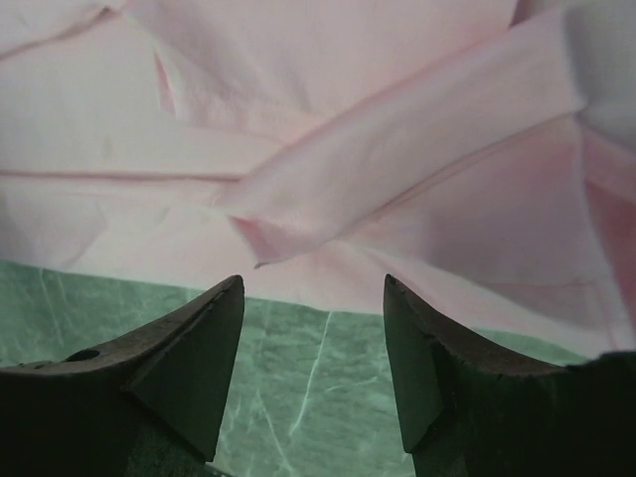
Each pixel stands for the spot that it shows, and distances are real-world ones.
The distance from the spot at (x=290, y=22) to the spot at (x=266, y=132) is 0.050 meters.
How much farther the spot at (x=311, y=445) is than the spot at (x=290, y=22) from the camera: 0.142 meters.
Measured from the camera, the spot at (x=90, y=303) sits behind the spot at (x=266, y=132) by 0.165 meters.
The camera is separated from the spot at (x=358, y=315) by 0.221 meters.
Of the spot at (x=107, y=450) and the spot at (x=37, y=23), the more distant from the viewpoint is the spot at (x=37, y=23).
